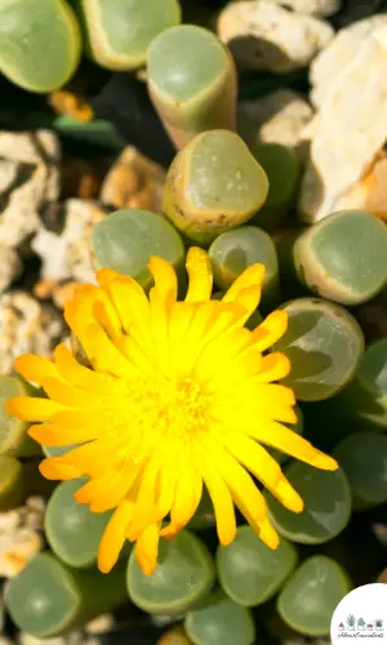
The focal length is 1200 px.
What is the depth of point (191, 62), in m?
0.15
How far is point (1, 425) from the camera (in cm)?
15.1
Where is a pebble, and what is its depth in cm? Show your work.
Pixel: (69, 243)
Edges: (38, 292), (87, 200)
Size in pixels = sqrt((87 - 38)^2 + (292 - 200)^2) = 104 px
Actual size: about 1.5 cm
Distance = focal length * actual size / size in pixels = 1200 * 1.5 / 104 = 17.3 cm
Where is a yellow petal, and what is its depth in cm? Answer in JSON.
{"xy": [219, 503], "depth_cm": 13.5}
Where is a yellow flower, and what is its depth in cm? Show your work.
Pixel: (169, 408)
Edges: (125, 276), (221, 542)
Size in pixels = sqrt((221 - 125)^2 + (542 - 276)^2) = 283 px
Actual size: about 3.2 cm
Distance = focal length * actual size / size in pixels = 1200 * 3.2 / 283 = 13.6 cm
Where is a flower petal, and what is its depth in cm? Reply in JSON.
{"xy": [114, 537], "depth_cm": 13.6}
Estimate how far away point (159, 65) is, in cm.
14.9
